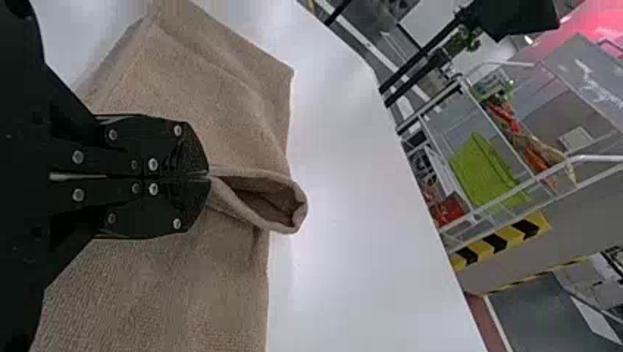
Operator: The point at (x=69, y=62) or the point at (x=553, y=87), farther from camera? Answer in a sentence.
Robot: Between the point at (x=69, y=62) and the point at (x=553, y=87), the greater distance from the camera belongs to the point at (x=553, y=87).
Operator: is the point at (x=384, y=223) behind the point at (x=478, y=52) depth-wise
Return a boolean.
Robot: False
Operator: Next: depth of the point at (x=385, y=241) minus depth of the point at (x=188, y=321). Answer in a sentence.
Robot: The offset in depth of the point at (x=385, y=241) relative to the point at (x=188, y=321) is 22 centimeters.
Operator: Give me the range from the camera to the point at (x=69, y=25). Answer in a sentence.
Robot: The range from the camera to the point at (x=69, y=25) is 25 centimeters.
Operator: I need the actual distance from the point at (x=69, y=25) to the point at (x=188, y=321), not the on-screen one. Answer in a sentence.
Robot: The vector from the point at (x=69, y=25) to the point at (x=188, y=321) has a length of 25 centimeters.
